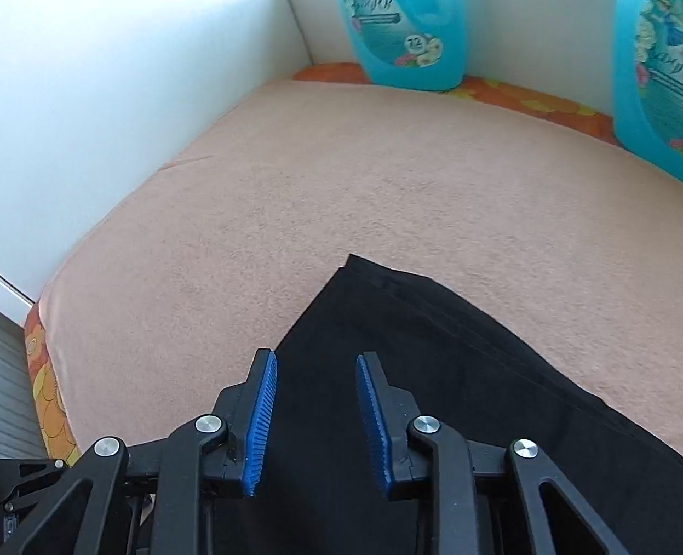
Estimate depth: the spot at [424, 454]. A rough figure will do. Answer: 7cm
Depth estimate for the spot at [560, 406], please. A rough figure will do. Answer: 13cm
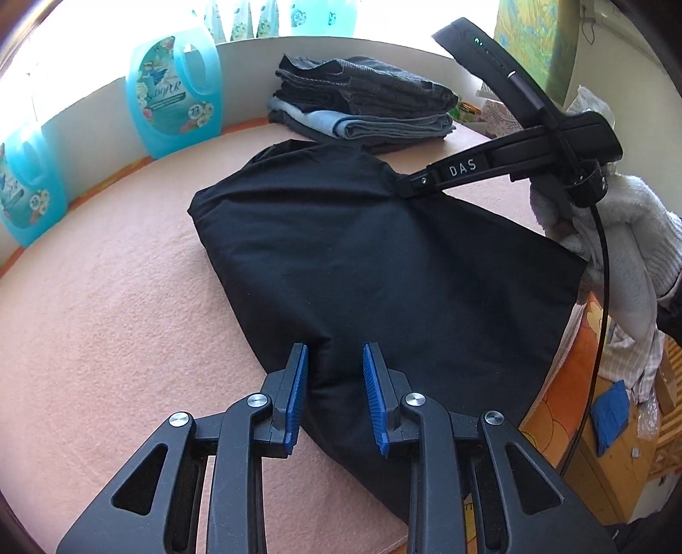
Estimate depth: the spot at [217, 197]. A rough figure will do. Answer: 18cm
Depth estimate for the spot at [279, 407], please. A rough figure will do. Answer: 7cm
